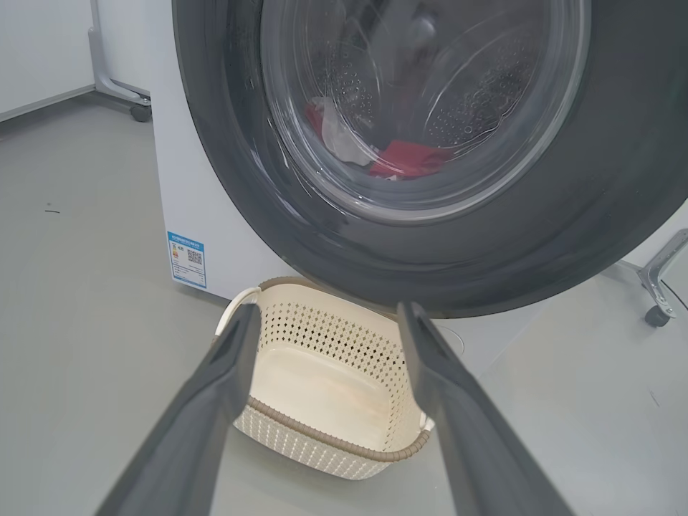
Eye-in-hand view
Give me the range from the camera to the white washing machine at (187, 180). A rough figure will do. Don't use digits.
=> Forty-six centimetres.
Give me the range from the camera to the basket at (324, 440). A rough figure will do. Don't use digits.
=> Thirty-five centimetres.
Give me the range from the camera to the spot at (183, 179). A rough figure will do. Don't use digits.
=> Forty-six centimetres.
